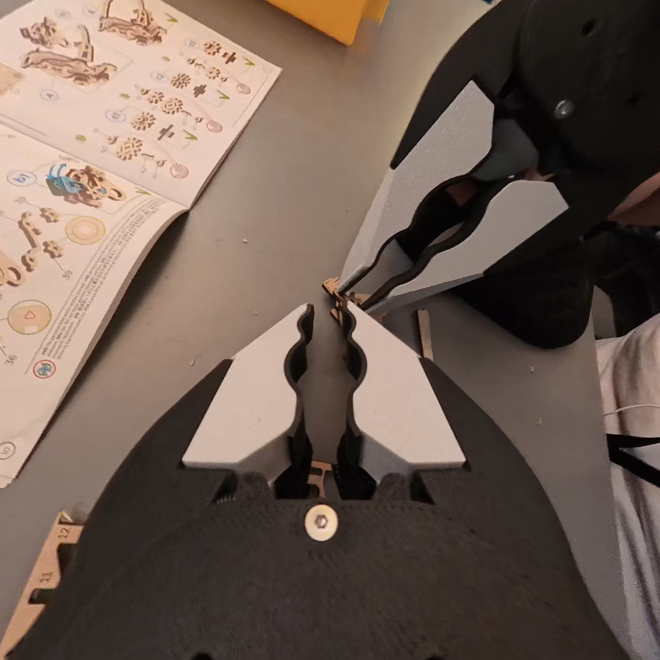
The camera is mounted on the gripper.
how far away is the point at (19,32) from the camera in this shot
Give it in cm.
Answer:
16 cm.
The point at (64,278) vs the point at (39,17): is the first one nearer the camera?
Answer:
Yes.
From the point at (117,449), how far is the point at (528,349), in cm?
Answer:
27 cm.
